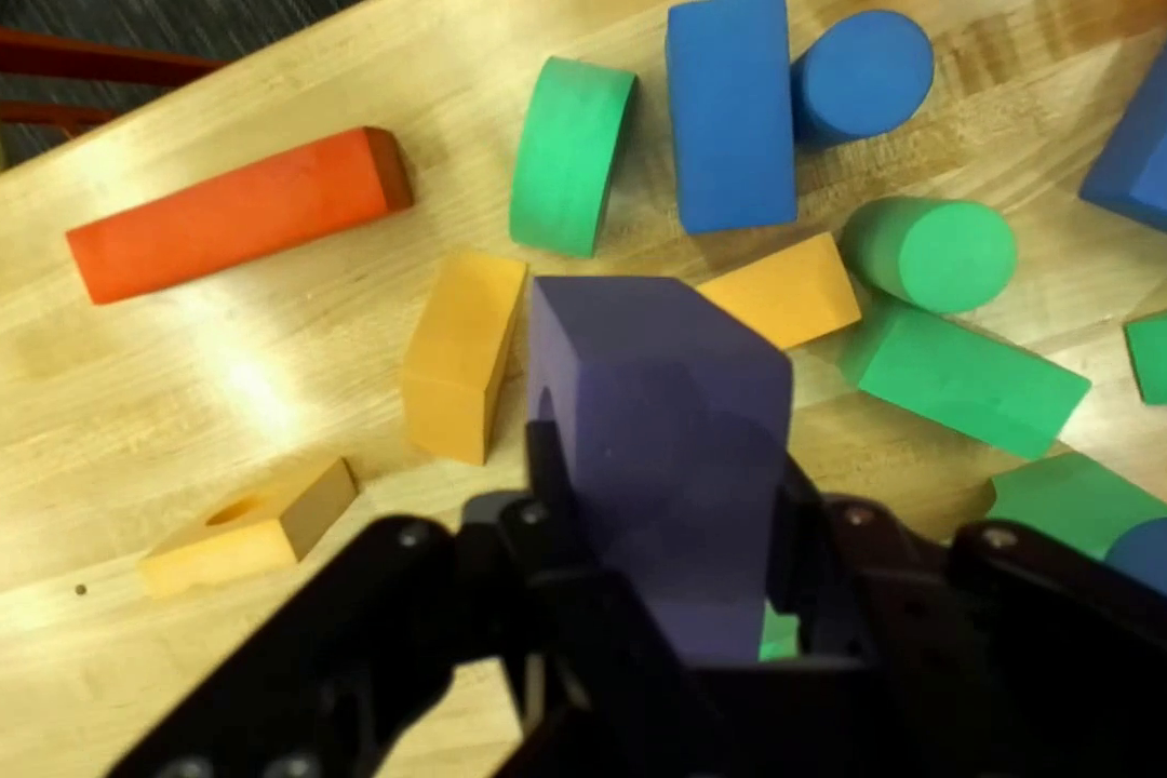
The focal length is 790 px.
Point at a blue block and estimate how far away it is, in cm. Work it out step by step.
Pixel: (725, 34)
Edge pixels: (671, 118), (790, 112)
Size in pixels = √((790 − 671)² + (118 − 112)²) = 119 px
Physical size ≈ 3.8 cm
Distance = focal length × physical size ÷ size in pixels = 790 × 3.8 ÷ 119 = 25.2 cm
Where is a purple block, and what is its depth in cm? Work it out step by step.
Pixel: (658, 379)
Edge pixels: (567, 469), (781, 473)
Size in pixels = √((781 − 567)² + (473 − 469)²) = 214 px
Physical size ≈ 3.8 cm
Distance = focal length × physical size ÷ size in pixels = 790 × 3.8 ÷ 214 = 14.0 cm
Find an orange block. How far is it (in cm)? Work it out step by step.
Pixel: (331, 185)
Edge pixels: (79, 268), (401, 161)
Size in pixels = √((401 − 79)² + (268 − 161)²) = 339 px
Physical size ≈ 15.4 cm
Distance = focal length × physical size ÷ size in pixels = 790 × 15.4 ÷ 339 = 35.9 cm
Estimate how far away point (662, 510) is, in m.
0.143
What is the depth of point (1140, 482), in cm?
34.1
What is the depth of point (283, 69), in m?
0.364
